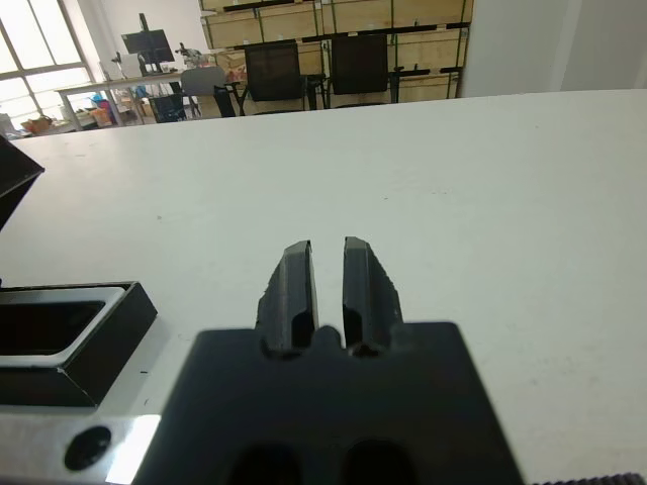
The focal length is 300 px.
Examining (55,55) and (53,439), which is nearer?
(53,439)

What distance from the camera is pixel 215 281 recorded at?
16.3cm

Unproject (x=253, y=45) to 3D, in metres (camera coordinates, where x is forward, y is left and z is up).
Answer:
(2.273, 0.617, 1.628)

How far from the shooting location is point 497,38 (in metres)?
2.061

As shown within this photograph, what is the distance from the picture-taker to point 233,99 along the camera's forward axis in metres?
2.292

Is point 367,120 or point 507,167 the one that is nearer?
point 507,167

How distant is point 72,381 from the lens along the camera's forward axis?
0.100 meters

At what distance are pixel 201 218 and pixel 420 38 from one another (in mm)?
2574

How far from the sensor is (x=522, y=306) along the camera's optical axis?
13.0cm

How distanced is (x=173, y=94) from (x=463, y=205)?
4172 mm

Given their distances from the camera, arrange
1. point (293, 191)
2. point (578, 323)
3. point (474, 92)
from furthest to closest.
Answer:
point (474, 92) → point (293, 191) → point (578, 323)

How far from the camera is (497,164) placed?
0.917 feet

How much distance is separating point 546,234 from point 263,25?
9.897 feet

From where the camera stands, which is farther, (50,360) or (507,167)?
(507,167)

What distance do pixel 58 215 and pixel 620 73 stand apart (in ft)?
9.761

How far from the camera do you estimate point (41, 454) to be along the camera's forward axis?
3.65 inches

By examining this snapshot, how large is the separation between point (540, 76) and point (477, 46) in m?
0.486

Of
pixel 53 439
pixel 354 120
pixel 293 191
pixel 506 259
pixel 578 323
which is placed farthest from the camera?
pixel 354 120

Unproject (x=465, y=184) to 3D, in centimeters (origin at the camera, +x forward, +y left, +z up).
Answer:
(24.6, -10.8, 6.2)

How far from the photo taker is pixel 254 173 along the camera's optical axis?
1.024 ft

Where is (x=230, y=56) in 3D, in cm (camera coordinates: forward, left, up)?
(252.0, 87.1, 171.9)

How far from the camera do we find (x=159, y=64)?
295.2 centimetres

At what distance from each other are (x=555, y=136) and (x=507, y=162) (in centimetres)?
11.2
